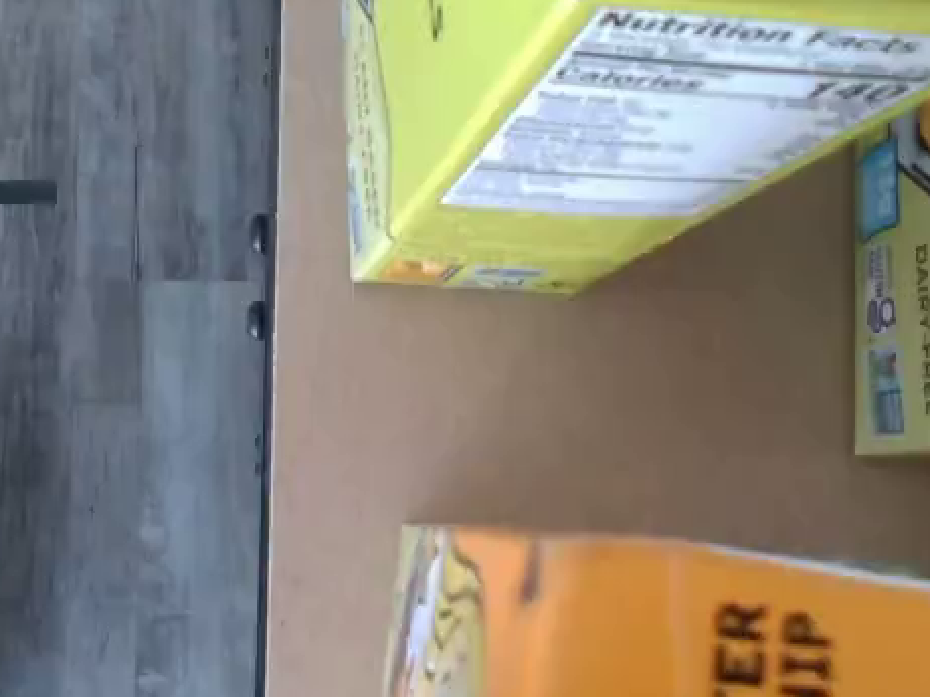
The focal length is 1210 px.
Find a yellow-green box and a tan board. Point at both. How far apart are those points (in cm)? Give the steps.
Yellow-green box: at (603, 51), depth ≈ 12.6 cm
Tan board: at (542, 415), depth ≈ 25.9 cm
Offset in the image plane ≈ 4.6 cm
Depth offset = 25.9 - 12.6 = 13.3 cm
Distance = √(offset in the image plane² + depth offset²) = √(4.6² + 13.3²) = 14.1 cm
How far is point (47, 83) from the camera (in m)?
0.99
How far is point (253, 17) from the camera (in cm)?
100.4
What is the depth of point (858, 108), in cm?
14.1
